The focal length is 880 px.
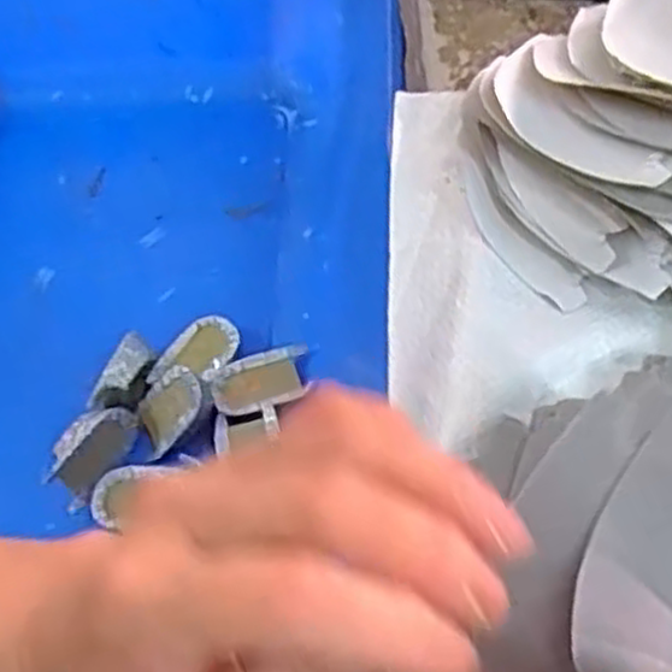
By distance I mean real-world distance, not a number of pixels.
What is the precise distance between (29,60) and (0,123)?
2.43 inches

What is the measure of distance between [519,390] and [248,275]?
1.347ft

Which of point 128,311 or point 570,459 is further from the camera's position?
point 128,311

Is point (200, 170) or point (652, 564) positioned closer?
point (652, 564)

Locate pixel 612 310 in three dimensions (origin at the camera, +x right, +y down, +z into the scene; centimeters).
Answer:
(11.0, -1.0, 34.0)

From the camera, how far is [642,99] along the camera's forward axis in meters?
0.313

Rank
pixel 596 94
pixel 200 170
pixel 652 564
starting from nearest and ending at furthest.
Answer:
pixel 652 564 → pixel 596 94 → pixel 200 170

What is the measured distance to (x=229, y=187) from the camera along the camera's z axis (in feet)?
2.464

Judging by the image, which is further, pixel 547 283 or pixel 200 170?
pixel 200 170

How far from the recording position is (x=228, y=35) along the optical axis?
0.785m

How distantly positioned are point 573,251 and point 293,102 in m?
0.495

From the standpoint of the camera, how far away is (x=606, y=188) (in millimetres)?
311

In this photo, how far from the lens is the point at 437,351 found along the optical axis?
0.345 m

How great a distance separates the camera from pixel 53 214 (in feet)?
2.564

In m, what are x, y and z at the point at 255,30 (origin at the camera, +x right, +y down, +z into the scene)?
(-0.070, -0.272, 0.782)

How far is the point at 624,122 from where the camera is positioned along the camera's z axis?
0.321m

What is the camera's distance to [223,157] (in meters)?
0.771

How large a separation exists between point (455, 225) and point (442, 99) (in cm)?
7.9

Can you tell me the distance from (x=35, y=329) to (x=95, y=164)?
163 mm

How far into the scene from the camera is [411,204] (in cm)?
39.8

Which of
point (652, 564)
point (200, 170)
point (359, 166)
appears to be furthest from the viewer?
point (200, 170)

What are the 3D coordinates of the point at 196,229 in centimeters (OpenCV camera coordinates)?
(-11.1, -8.9, 73.9)

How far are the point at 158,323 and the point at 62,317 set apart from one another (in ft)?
0.254
